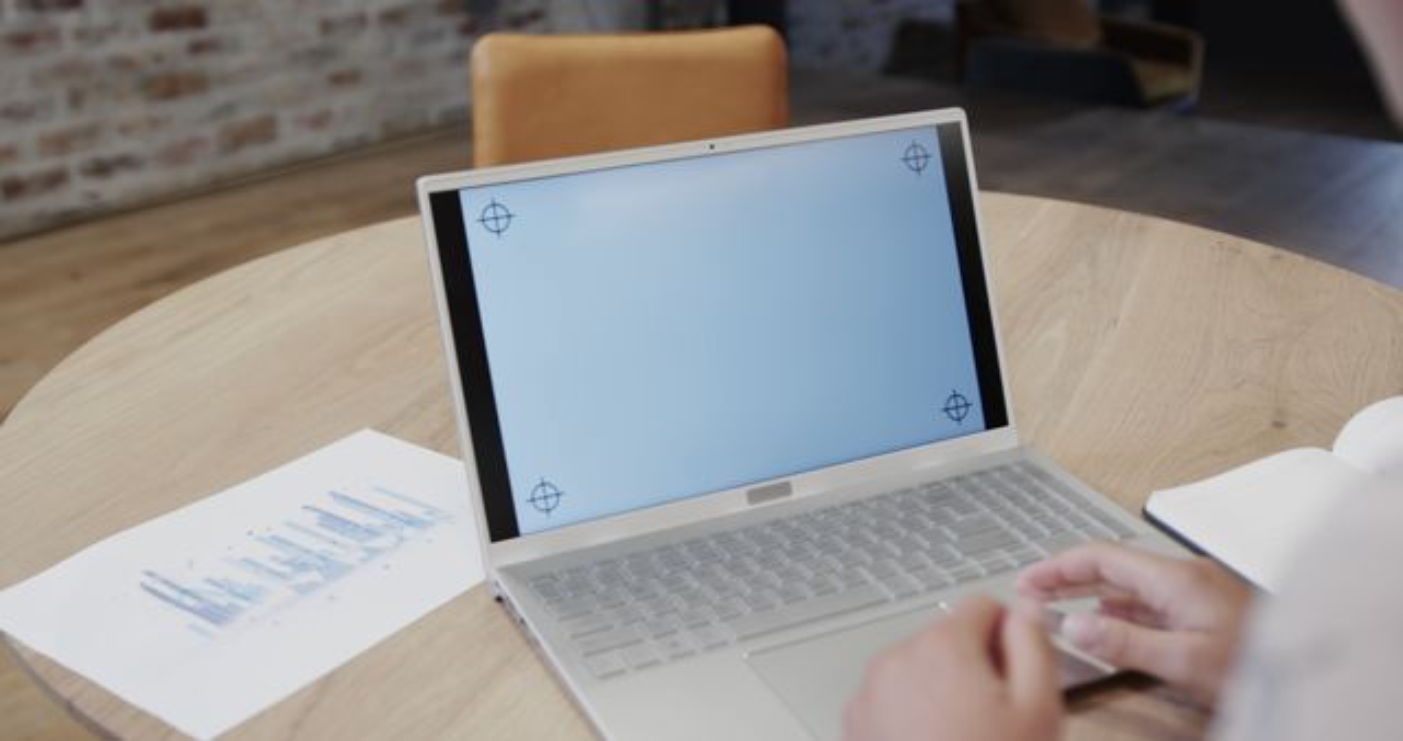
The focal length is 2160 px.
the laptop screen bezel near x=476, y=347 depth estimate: 1.3 m
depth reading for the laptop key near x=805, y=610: 1.3 m
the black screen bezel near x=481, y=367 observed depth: 1.3 m
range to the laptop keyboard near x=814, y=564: 1.3 m
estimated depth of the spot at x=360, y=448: 1.5 m
